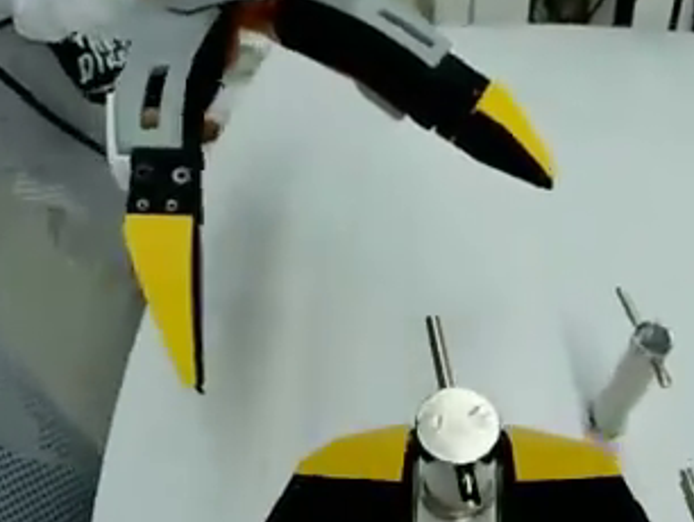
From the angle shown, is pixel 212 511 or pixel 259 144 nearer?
pixel 212 511

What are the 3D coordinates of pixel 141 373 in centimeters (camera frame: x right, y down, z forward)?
(-10.5, 5.7, 22.3)

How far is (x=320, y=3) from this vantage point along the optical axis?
17.3 cm

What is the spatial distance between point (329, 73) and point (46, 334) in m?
0.318

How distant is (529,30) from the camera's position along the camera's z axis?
43.3 cm

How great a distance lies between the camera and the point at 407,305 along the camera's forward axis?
22.8 cm

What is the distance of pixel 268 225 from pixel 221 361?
0.303 ft

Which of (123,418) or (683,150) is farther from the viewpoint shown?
(683,150)

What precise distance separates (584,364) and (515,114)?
11.2cm

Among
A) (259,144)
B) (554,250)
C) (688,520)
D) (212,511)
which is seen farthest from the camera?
(259,144)

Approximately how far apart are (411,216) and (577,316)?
108 mm

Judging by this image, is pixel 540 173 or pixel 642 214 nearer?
pixel 540 173

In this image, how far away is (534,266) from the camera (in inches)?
9.03

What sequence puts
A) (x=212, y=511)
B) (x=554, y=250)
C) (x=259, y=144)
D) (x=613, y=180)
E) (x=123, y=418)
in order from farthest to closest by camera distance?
(x=259, y=144) > (x=613, y=180) > (x=554, y=250) > (x=123, y=418) > (x=212, y=511)

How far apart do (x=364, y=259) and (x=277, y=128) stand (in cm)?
15.8

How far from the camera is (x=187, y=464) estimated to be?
7.42 inches

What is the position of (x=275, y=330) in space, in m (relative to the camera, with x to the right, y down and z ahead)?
(-0.035, 0.034, 0.230)

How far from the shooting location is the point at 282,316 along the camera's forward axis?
23.5 cm

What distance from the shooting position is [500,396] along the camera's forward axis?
0.614ft

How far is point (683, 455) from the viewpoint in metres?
0.147

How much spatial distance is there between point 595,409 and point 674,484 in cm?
4.8

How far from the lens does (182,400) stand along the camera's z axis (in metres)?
0.211

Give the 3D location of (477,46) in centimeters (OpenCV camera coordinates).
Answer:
(12.1, -20.6, 41.6)
